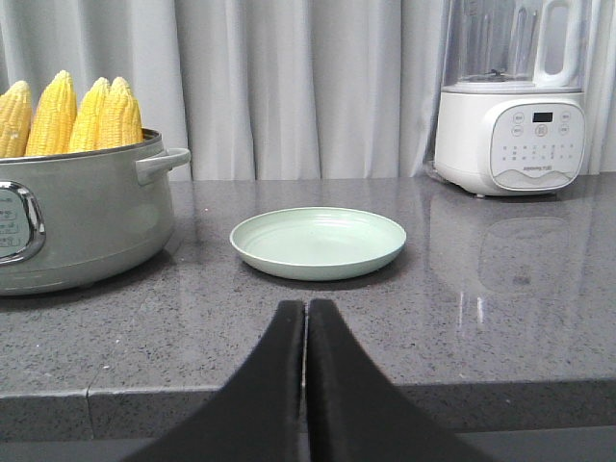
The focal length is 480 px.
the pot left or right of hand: left
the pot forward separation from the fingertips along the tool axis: 30.5 centimeters
